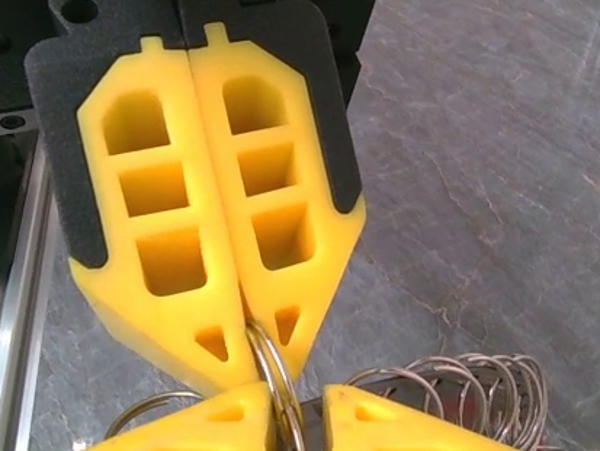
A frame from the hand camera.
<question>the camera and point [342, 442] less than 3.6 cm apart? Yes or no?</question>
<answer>No.</answer>
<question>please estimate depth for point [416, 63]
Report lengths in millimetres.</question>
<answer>531 mm.</answer>
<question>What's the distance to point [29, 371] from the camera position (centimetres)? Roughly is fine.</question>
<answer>34 cm.</answer>
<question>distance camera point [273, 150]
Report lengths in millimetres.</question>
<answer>101 mm.</answer>
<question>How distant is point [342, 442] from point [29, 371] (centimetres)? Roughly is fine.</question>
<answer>32 cm.</answer>
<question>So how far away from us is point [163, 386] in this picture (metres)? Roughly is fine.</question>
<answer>0.32 m.</answer>
